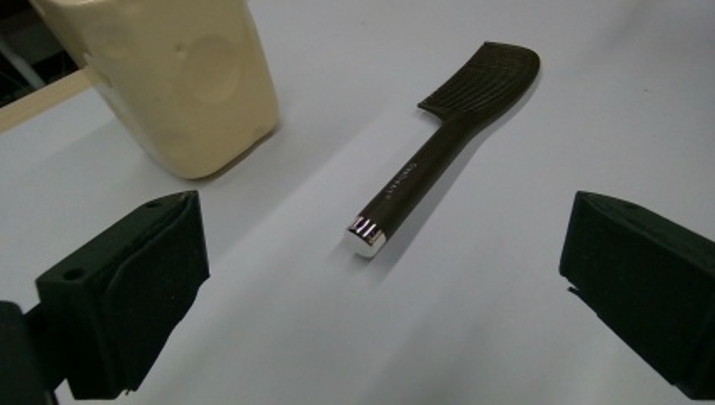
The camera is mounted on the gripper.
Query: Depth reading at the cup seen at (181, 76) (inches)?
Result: 7.0
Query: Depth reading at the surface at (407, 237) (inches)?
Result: 7.3
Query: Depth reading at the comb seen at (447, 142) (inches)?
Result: 8.1
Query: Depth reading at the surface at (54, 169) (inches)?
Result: 9.8
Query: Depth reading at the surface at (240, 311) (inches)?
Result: 6.6
